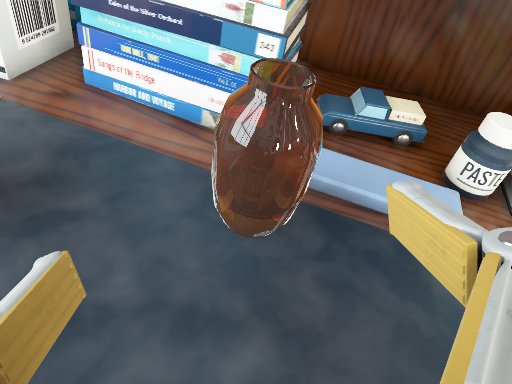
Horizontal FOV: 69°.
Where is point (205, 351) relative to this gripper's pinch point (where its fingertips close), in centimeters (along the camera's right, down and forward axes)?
(-2.2, 8.3, 7.4)

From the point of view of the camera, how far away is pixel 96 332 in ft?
0.793

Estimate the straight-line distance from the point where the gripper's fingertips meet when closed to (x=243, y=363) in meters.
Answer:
0.116

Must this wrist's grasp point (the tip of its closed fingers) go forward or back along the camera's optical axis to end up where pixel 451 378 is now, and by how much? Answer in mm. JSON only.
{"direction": "back", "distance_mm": 99}

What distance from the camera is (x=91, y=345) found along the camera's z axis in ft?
0.772

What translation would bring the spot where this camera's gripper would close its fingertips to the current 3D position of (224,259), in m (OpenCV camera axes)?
(-0.015, 0.033, 0.132)

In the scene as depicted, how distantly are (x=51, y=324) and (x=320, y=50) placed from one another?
1.994 ft

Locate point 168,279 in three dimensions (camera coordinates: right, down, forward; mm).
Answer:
(-66, 66, 280)

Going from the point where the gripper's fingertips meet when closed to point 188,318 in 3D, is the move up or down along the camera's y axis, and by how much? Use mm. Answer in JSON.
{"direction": "down", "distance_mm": 66}

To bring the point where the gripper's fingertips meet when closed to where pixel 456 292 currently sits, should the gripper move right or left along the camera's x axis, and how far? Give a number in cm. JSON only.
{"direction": "right", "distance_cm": 7.7}

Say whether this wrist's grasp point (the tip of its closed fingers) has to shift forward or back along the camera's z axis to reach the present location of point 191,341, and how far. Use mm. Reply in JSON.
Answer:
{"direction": "forward", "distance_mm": 77}

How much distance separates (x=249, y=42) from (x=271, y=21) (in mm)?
30

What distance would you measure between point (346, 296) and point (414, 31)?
472 mm

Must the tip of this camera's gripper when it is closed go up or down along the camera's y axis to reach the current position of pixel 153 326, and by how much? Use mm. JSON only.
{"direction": "down", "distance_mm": 69}

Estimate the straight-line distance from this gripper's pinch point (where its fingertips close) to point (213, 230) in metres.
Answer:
0.156

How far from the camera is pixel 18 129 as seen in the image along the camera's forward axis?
0.380 m

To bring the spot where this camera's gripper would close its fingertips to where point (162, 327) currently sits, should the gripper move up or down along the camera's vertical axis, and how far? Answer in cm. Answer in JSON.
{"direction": "down", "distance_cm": 7.0}

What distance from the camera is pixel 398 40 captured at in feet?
1.951

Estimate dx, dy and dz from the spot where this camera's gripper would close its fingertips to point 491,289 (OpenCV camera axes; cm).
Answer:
(6.9, 0.2, -7.9)

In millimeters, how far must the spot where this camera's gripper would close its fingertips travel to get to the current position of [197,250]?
142
